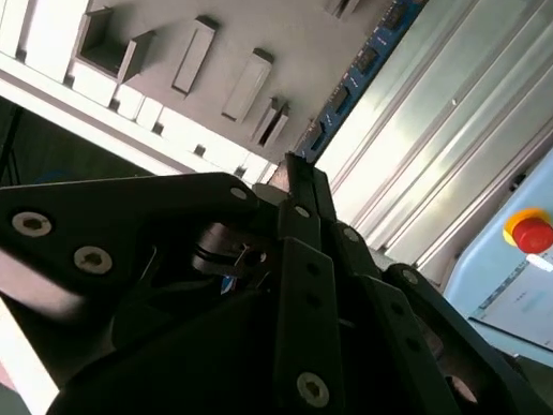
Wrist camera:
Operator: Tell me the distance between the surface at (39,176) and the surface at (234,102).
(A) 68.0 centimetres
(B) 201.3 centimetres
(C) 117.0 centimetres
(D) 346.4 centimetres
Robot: (C)
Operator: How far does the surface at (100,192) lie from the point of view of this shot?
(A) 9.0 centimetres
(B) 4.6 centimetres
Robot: (A)
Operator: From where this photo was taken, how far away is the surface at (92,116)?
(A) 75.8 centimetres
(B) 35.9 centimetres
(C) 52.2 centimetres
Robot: (B)
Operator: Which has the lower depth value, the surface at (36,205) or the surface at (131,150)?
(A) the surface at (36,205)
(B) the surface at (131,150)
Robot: (A)
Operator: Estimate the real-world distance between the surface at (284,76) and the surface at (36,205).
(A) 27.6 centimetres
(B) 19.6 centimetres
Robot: (A)
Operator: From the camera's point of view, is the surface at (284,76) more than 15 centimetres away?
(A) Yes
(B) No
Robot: (A)
